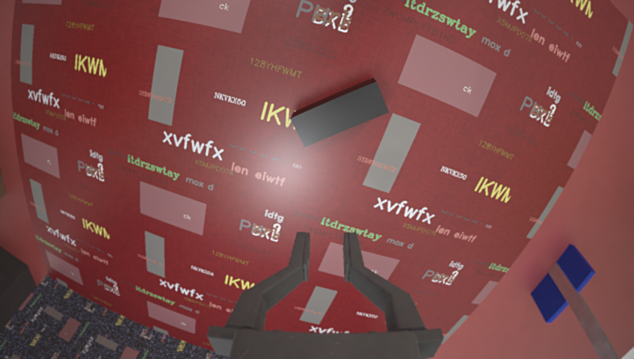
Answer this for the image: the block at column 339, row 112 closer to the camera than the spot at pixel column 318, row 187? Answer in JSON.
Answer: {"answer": true}
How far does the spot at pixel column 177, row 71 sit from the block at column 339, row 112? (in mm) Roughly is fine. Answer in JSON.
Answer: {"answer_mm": 217}
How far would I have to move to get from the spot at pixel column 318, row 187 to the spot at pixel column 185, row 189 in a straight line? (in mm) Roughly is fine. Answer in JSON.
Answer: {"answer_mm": 202}
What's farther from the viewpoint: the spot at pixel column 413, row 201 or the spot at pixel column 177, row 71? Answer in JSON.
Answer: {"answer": "spot at pixel column 413, row 201"}
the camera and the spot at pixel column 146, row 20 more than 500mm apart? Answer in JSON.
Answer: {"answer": false}
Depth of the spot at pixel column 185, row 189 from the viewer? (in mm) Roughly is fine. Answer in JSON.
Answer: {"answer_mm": 440}
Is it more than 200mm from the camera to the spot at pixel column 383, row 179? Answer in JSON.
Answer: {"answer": true}
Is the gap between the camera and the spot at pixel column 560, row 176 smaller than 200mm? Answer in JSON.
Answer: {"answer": false}
